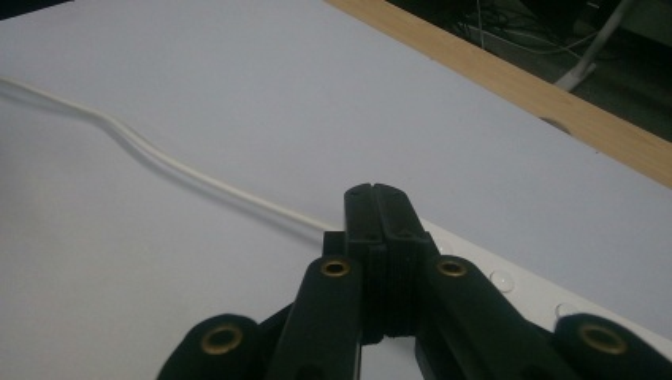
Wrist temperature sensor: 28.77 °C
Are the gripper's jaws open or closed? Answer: The jaws are closed, or very nearly so.
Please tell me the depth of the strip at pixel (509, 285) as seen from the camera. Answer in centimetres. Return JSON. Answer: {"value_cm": 21.9}
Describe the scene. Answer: A black gripper with brass-coloured rings at its joints reaches over a pale surface with a wooden edge. A white cable runs across the surface towards a long white object with clear round bumps, partly hidden by the gripper. Beyond the edge is a dark area with more cables.
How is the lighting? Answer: The lighting is rather dim, and the area beyond the table edge is dark.
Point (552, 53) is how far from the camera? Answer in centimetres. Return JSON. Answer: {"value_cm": 172.5}
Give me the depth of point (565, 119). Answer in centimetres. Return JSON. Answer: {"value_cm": 38.2}
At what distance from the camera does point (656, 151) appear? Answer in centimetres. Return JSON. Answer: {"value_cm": 36.4}
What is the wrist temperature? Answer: 28.77 °C
